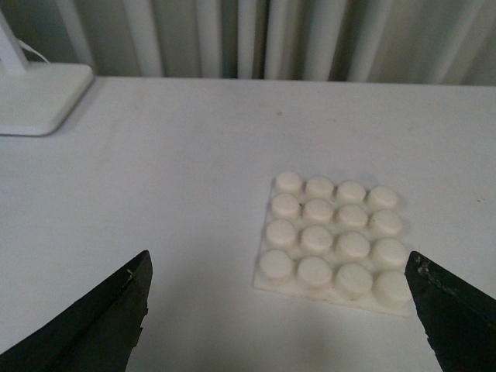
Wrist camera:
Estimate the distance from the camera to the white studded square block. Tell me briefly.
Roughly 27.9 cm.
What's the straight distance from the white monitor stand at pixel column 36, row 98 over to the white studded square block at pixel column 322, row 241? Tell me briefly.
About 41.7 cm, straight-line.
